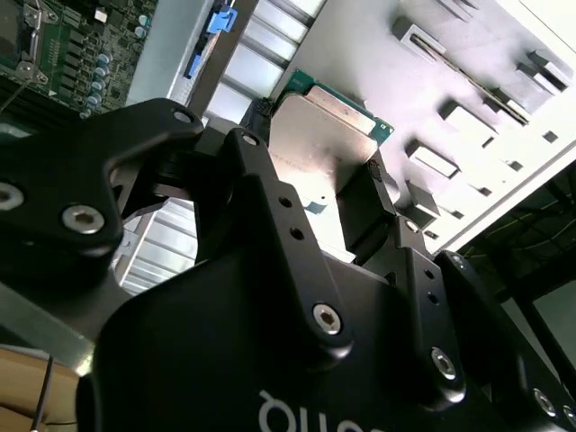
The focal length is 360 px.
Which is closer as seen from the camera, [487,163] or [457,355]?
[457,355]

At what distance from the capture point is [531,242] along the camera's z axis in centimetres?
153.1

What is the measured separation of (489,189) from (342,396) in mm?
398

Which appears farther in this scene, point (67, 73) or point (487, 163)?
point (487, 163)

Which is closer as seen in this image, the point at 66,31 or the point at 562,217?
the point at 66,31

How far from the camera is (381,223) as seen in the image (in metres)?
0.135

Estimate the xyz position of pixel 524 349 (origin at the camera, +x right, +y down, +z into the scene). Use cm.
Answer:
(6.6, 3.7, 9.7)

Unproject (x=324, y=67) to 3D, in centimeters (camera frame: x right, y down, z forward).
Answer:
(3.3, -12.8, 30.9)

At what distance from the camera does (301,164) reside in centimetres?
15.2

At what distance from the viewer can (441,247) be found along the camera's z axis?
451mm

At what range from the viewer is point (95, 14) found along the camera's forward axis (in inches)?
10.12

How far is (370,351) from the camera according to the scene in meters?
0.076

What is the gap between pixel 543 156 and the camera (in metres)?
0.364

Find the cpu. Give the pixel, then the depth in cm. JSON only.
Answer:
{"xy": [326, 135], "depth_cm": 14.3}

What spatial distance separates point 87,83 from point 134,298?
1.030 feet

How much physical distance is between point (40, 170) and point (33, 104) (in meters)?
0.328

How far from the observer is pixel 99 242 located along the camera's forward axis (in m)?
0.061

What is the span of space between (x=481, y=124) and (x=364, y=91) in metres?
0.112
